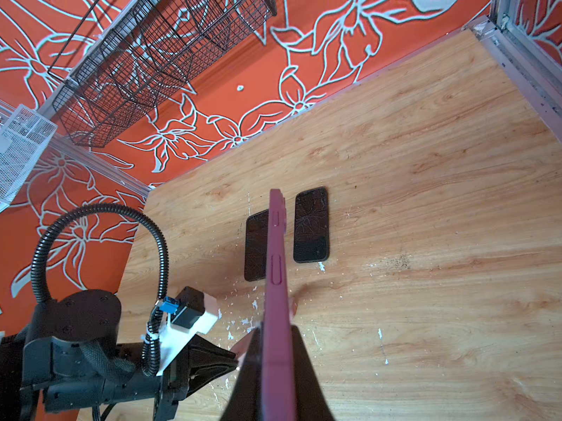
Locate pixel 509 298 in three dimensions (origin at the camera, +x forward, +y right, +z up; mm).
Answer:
(304, 284, -102)

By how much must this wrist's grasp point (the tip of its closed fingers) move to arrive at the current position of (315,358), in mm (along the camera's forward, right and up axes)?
(294, 58, -176)

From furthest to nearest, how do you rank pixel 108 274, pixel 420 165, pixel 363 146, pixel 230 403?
pixel 108 274 → pixel 363 146 → pixel 420 165 → pixel 230 403

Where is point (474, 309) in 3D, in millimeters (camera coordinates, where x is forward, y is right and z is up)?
(316, 251, -120)

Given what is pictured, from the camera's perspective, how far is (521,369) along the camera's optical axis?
27.6 cm

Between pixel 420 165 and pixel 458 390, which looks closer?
pixel 458 390

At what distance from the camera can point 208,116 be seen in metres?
0.71

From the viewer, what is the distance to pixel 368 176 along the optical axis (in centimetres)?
47.4

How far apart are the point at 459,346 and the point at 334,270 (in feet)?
0.62

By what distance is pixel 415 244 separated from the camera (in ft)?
1.25

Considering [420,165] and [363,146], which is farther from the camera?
[363,146]

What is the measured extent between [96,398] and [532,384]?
18.78 inches

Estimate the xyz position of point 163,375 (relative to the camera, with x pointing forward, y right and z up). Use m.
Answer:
(0.277, -0.137, -0.179)

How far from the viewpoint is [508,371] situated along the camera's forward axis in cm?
28.1

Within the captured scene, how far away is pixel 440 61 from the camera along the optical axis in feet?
1.62

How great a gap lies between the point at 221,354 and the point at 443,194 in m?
0.41

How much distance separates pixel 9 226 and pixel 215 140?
612 millimetres

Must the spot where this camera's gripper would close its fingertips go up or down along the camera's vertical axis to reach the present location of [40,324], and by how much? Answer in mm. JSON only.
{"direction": "down", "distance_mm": 52}

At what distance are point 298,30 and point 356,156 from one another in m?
0.30

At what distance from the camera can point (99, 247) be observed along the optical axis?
818 mm

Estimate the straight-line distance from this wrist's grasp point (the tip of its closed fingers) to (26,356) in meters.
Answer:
0.27

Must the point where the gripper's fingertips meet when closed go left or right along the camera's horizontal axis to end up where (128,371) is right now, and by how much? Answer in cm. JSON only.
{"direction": "left", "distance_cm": 16.9}

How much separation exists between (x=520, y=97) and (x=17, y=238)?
1185 millimetres

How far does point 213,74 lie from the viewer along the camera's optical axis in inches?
24.03

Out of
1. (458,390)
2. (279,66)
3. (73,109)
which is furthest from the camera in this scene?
(73,109)

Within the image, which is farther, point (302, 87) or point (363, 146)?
point (302, 87)

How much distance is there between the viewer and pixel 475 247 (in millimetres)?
341
